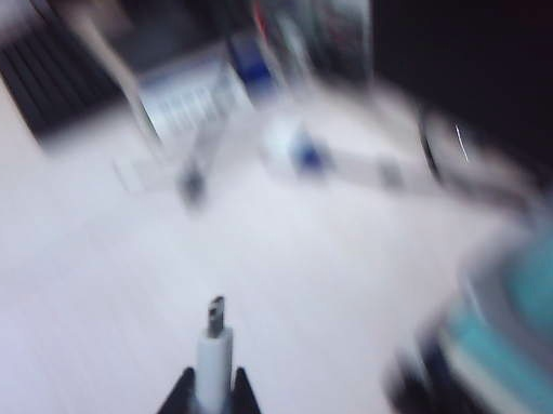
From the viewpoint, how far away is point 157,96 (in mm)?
680

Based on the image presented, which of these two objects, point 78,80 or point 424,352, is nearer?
point 424,352

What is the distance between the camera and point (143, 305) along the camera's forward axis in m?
0.485

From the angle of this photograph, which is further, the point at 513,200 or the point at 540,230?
the point at 513,200

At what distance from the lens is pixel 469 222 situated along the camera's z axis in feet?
1.633

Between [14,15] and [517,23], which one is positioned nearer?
[517,23]

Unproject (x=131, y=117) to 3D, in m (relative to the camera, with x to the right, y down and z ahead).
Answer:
(-0.207, -0.128, 0.695)

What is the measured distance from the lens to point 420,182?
0.541 m

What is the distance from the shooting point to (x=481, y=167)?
54.0 cm

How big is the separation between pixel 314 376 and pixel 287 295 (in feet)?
0.267

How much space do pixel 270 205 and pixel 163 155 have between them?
17.4 cm

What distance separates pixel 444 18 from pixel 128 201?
421 millimetres

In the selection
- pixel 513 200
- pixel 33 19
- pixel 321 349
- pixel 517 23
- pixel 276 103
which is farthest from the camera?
pixel 33 19

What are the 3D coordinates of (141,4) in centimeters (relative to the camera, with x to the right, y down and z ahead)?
(-25.3, -37.8, 90.4)

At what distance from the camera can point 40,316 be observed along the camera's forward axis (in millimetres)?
493

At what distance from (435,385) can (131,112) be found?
54.2 cm

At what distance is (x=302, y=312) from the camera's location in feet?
1.497

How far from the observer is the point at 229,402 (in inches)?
3.51

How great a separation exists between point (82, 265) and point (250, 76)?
13.21 inches

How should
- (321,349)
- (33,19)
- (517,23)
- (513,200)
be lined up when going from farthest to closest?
(33,19) → (513,200) → (321,349) → (517,23)

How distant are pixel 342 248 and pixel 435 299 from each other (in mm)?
100

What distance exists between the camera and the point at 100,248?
0.542 meters

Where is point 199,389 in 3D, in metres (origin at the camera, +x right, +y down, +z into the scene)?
(-0.014, 0.033, 0.090)
